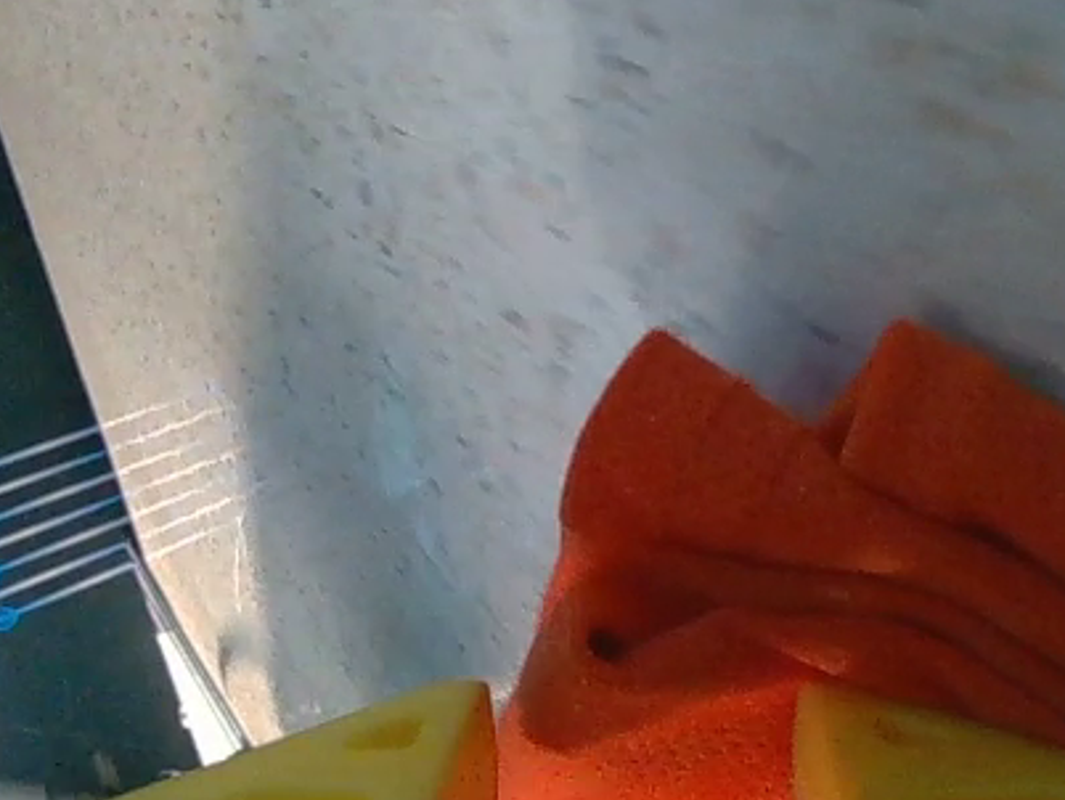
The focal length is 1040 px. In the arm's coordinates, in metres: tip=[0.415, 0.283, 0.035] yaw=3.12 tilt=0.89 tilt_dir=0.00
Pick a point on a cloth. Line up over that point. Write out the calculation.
Cloth: pixel (941, 547)
Where the gripper would land: (647, 732)
Error right in the picture ~ 0.018 m
Error up in the picture ~ 0.024 m
Picture right, in the arm's axes = (cos(yaw), sin(yaw)) = (cos(3.12), sin(3.12)) = (-1.000, 0.022)
Picture up, in the arm's axes = (-sin(yaw), cos(yaw)) = (-0.022, -1.000)
Move = error right * picture right + error up * picture up = 0.018 * (-1.000, 0.022) + 0.024 * (-0.022, -1.000) = (-0.019, -0.024) m
New position = tip + move = (0.415, 0.283) + (-0.019, -0.024) = (0.396, 0.259) m
Distance to move = sqrt((-0.019)**2 + (-0.024)**2) = 0.031 m
Lined up to begin with (within 0.02 m)? 0.031 >= 0.02, so no
